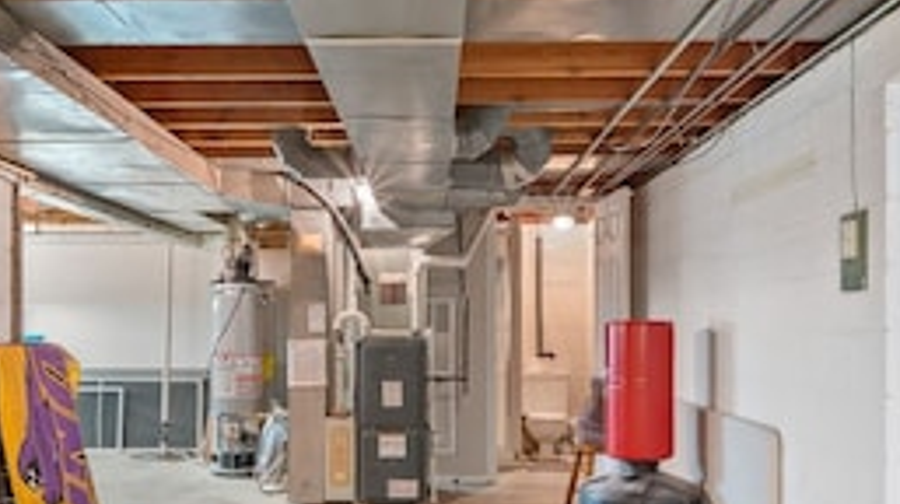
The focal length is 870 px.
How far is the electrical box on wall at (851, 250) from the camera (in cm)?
293.0
